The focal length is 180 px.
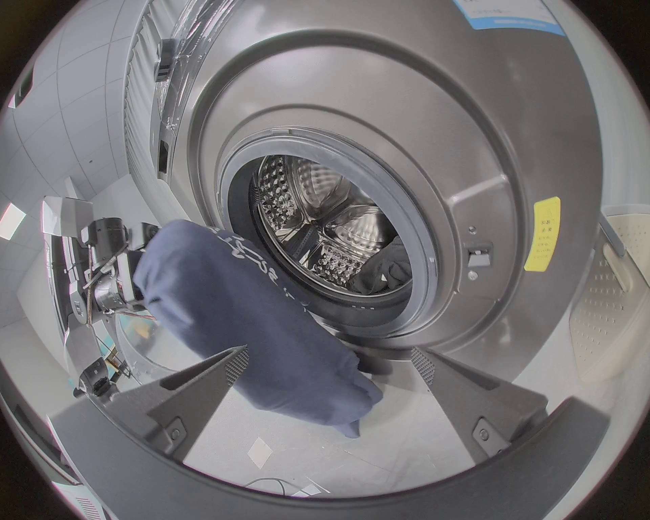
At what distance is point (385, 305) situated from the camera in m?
0.284

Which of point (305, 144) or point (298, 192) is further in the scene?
point (298, 192)

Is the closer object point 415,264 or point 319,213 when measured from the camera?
point 415,264

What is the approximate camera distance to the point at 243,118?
12.8 centimetres

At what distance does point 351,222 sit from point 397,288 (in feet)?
0.968

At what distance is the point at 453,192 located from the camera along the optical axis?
0.093m

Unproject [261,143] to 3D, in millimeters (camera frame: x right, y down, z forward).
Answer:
(-57, -103, 134)

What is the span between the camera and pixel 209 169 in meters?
0.204

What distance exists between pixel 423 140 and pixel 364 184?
1.93 inches

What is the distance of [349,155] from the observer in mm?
110

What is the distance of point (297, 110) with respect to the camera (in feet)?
0.348

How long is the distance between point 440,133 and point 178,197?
462mm

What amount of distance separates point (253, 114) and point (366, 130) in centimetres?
10.4

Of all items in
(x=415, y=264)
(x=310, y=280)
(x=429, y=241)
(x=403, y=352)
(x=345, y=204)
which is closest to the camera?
(x=429, y=241)

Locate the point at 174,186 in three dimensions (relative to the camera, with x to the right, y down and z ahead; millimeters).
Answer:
(-322, -157, 285)

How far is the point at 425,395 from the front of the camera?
35.7 centimetres

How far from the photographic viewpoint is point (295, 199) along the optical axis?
0.543 m

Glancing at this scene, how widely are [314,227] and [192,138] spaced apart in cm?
41.9

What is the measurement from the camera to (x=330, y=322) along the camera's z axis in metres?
0.329

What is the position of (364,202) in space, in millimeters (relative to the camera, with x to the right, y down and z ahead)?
(104, -155, 457)

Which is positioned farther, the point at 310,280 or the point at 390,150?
the point at 310,280

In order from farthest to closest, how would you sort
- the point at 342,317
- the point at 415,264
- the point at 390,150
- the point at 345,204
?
the point at 345,204 → the point at 342,317 → the point at 415,264 → the point at 390,150

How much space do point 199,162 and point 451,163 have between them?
29.7 cm
